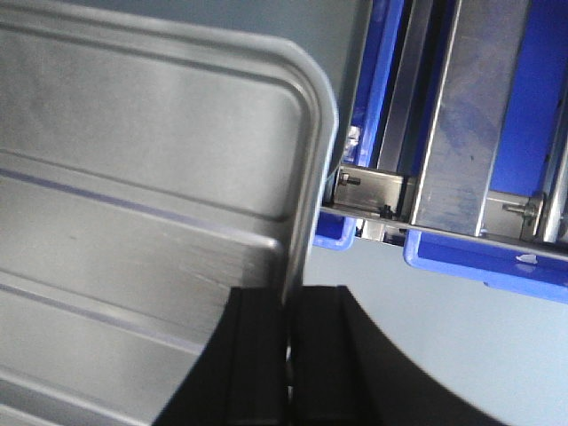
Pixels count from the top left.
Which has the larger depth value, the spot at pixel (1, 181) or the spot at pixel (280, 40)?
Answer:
the spot at pixel (1, 181)
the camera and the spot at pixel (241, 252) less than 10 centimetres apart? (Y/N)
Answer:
N
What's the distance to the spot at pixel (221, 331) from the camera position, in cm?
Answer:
approximately 9.5 centimetres
